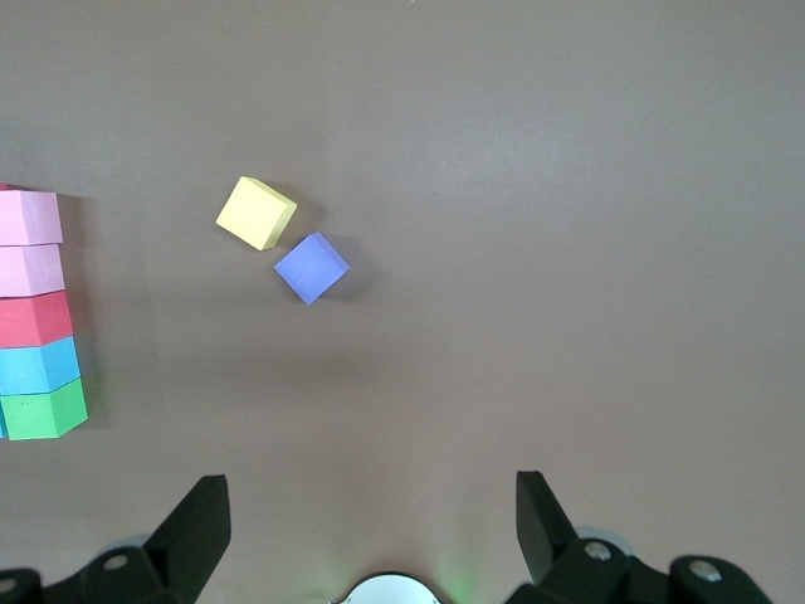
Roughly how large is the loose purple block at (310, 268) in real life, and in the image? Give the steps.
Physical size ≈ 6.8 cm
Opposite edges: (290, 286), (334, 248)
Size in the image = √((334 − 290)² + (286 − 248)²) = 58 px
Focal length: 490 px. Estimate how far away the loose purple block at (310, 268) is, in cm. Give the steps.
Distance from the camera = focal length × physical size / size in the image = 490 × 6.8 / 58 = 57.4 cm
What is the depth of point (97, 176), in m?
0.61
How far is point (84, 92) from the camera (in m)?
0.59
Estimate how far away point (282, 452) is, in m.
0.68
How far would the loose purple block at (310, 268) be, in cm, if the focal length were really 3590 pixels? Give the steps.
Distance from the camera = focal length × physical size / size in the image = 3590 × 6.8 / 58 = 420.9 cm
